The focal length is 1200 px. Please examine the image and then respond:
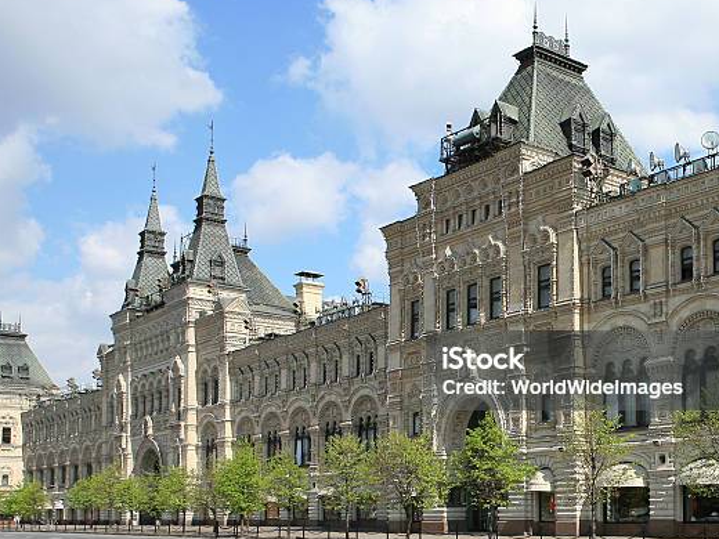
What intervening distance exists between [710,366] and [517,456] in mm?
12141

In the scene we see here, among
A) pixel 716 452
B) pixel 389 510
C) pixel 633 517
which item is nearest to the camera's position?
pixel 716 452

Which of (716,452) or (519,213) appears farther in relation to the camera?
(519,213)

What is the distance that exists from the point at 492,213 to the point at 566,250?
617 cm

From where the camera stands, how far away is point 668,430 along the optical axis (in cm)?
5244

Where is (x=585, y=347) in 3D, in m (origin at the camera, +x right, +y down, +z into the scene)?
(10.80, 3.73, 57.25)

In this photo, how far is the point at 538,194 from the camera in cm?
6044

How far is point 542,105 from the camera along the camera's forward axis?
66.2 m

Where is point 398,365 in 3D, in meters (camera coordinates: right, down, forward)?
(2.30, 5.61, 69.91)

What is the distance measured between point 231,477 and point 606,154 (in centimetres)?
3031

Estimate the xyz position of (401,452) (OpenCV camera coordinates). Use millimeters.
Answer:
(2111, 9169, 59947)

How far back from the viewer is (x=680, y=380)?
52.3m

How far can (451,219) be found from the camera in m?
66.8

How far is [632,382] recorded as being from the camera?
181ft

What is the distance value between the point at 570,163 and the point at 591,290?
628 centimetres

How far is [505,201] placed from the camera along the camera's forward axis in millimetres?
62399

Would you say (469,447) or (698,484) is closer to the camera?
(698,484)

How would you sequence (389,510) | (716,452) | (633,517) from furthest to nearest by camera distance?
1. (389,510)
2. (633,517)
3. (716,452)

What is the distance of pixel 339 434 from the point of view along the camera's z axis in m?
78.3

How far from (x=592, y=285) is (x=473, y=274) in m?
8.60

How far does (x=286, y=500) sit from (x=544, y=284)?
2342 centimetres

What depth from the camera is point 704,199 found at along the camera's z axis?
170 ft
